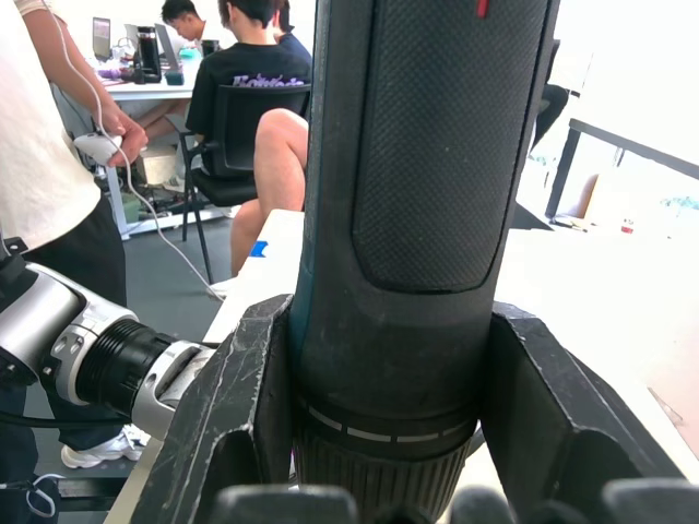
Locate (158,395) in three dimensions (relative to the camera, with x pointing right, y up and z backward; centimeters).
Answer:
(-11.3, -8.2, -25.4)

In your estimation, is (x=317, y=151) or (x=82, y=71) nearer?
(x=317, y=151)

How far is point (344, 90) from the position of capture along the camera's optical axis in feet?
0.198

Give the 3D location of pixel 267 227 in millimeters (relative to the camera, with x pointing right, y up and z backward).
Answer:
(-120, 45, -636)

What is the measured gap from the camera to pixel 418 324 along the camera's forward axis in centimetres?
6.8

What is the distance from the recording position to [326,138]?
0.064m

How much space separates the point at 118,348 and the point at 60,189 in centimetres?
54.2

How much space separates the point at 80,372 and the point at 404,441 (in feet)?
0.828

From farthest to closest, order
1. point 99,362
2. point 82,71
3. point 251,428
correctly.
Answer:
point 82,71 → point 99,362 → point 251,428

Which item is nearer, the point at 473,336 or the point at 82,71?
the point at 473,336

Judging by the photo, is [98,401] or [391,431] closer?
[391,431]

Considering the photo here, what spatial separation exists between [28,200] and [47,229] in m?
0.053

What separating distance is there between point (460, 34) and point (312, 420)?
0.067 meters

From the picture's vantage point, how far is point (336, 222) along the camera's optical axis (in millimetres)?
65

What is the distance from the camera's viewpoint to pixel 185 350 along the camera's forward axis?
0.271m

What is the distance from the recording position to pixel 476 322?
0.072 meters

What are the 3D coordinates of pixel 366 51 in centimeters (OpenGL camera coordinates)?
(0.2, 2.8, -5.8)

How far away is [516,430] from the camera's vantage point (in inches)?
2.72

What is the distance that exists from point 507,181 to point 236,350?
0.162 feet

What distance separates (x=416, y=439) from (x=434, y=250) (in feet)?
0.115

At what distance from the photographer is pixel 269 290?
0.481m

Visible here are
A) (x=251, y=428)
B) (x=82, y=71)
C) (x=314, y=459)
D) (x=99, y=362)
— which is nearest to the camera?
(x=251, y=428)

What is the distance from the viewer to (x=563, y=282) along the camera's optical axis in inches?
21.55
